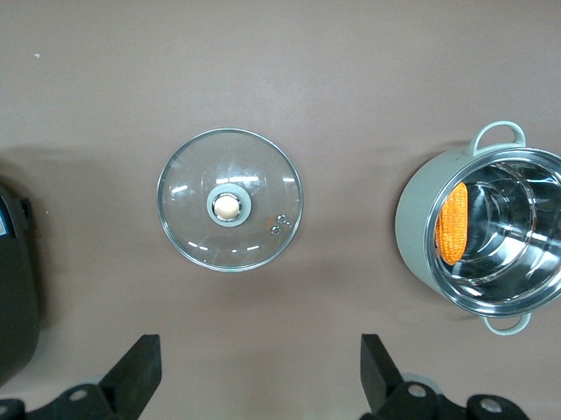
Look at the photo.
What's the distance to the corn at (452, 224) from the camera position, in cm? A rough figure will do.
50

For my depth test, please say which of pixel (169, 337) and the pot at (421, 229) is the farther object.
pixel (169, 337)

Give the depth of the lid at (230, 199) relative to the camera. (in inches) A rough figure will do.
20

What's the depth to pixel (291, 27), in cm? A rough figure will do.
52

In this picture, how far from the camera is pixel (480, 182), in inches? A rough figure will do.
21

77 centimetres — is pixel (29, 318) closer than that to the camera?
Yes.

